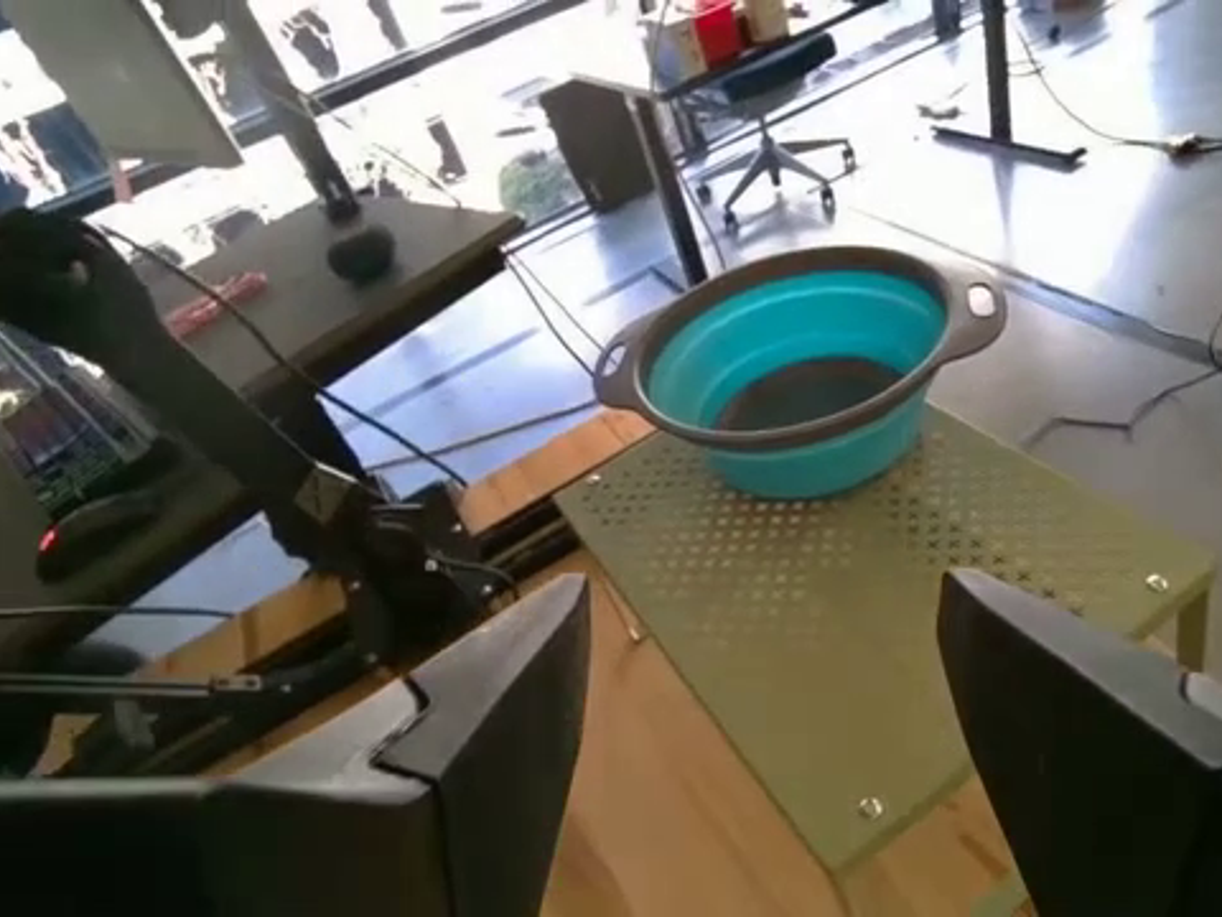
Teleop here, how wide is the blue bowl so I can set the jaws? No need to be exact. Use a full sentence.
The true width of the blue bowl is 20cm.
